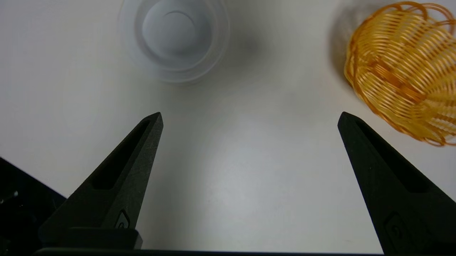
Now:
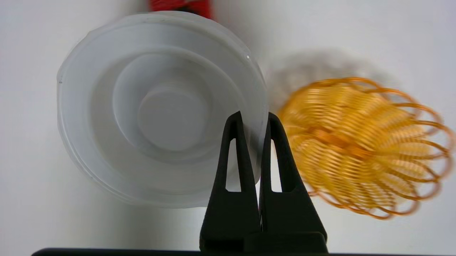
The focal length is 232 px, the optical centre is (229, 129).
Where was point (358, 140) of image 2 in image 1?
[412, 82]
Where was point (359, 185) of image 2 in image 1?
[411, 123]
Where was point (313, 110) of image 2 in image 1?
[378, 44]
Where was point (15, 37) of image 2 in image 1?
out of view
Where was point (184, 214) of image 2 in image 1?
[237, 131]
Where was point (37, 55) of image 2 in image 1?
out of view
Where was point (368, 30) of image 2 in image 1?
out of view
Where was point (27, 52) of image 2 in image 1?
out of view
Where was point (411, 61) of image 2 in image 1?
out of view
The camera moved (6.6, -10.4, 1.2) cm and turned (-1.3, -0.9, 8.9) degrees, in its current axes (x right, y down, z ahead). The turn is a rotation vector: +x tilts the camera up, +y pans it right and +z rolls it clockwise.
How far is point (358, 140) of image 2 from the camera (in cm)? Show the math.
Same point in image 1: (412, 82)
Lens distortion: small
Without the rotation = (412, 82) rotated by (1.3, 0.9, -8.9) degrees = (409, 47)
Parallax in y = 47 - 140 = -93 px
Pixels from centre = 47 - 129 = -82 px
Depth = (focal length * move down - pixels from centre * move ahead) / parallax = (232 * (-10.4) - (-82) * 1.2) / (-93) = (-2412.8 - (-98.4)) / (-93) = -2314.4 / (-93) = 24.9 cm
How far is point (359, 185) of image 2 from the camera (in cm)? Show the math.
Same point in image 1: (411, 123)
Lens distortion: small
Without the rotation = (411, 123) rotated by (1.3, 0.9, -8.9) degrees = (414, 89)
Parallax in y = 89 - 185 = -96 px
Pixels from centre = 89 - 129 = -40 px
Depth = (focal length * move down - pixels from centre * move ahead) / parallax = (232 * (-10.4) - (-40) * 1.2) / (-96) = (-2412.8 - (-48)) / (-96) = -2364.8 / (-96) = 24.6 cm
